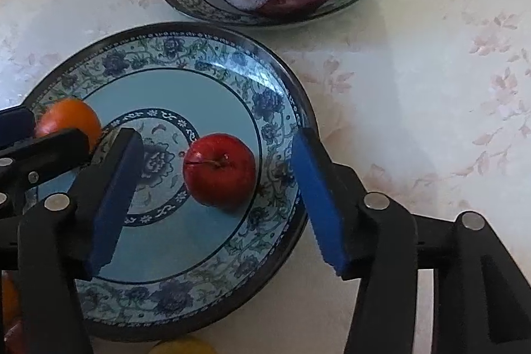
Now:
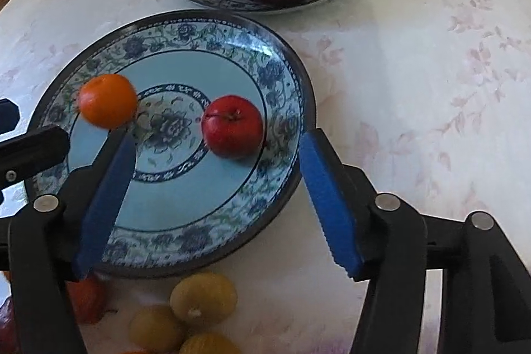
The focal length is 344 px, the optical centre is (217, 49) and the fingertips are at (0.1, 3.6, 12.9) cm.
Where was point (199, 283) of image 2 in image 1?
[175, 352]
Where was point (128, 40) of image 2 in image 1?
[108, 55]
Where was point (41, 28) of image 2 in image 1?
[22, 34]
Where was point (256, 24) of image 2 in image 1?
[253, 41]
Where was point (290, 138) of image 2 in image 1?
[289, 183]
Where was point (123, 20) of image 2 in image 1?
[106, 30]
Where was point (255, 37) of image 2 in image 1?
[251, 57]
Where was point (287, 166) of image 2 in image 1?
[283, 220]
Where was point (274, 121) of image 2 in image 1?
[270, 161]
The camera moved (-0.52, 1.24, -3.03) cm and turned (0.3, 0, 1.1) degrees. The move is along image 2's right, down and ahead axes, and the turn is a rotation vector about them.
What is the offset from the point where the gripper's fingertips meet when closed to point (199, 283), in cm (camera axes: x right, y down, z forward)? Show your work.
Match in image 1: (175, 352)
Lens distortion: too large to triangulate
Estimated depth ≈ 11.1 cm
Right of the camera ≈ -0.7 cm
Down from the camera ≈ 9.1 cm
From the fingertips = (right, down, depth) − fingertips = (-0.7, 9.1, 11.1) − (0.1, 3.6, 12.9) = (-0.8, 5.5, -1.8) cm
Between the fingers? no
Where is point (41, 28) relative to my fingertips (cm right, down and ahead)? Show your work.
Match in image 1: (22, 34)
Lens distortion: too large to triangulate
Estimated depth ≈ 31.6 cm
Right of the camera ≈ -17.8 cm
Down from the camera ≈ -2.0 cm
From the fingertips = (right, down, depth) − fingertips = (-17.8, -2.0, 31.6) − (0.1, 3.6, 12.9) = (-17.9, -5.6, 18.7) cm
Between the fingers? no
